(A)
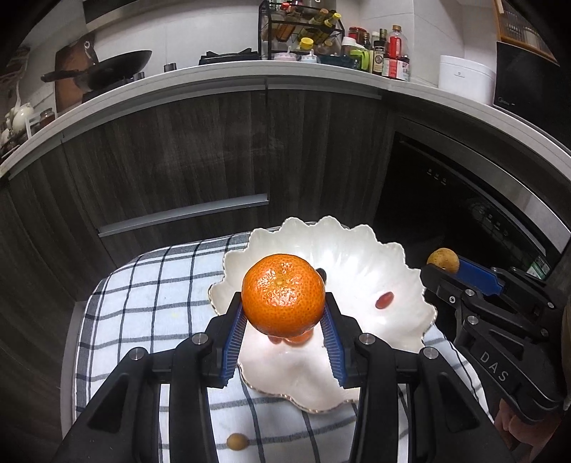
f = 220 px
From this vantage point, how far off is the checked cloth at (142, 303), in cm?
29.7 centimetres

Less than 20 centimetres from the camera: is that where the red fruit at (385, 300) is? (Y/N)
N

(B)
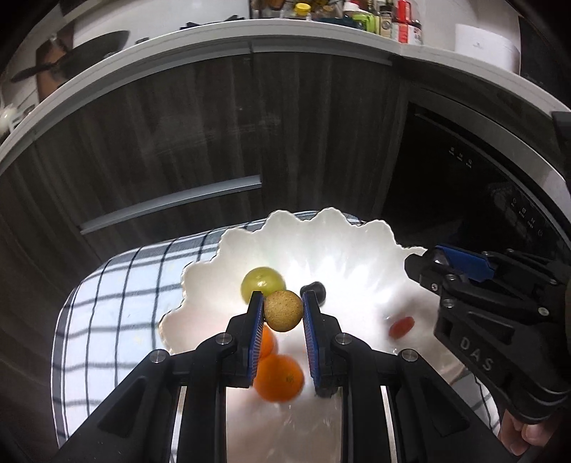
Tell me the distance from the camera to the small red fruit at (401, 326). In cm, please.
19.8 centimetres

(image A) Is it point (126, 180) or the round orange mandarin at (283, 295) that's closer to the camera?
The round orange mandarin at (283, 295)

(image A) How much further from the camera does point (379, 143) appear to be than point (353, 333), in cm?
54.1 centimetres

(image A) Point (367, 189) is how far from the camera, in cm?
74.3 centimetres

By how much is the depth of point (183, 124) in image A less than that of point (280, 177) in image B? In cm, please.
12.2 centimetres

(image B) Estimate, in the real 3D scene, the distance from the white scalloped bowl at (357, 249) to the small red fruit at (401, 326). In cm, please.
10.5 centimetres

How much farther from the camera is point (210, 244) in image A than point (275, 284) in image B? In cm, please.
19.0 centimetres

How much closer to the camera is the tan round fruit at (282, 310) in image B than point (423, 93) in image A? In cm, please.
26.5 centimetres

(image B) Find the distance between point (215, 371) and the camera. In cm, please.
6.2 centimetres

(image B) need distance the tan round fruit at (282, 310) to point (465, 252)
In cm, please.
13.1 centimetres

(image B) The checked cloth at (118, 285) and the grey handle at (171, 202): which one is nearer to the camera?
The checked cloth

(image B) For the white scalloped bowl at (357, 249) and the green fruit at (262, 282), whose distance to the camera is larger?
The white scalloped bowl

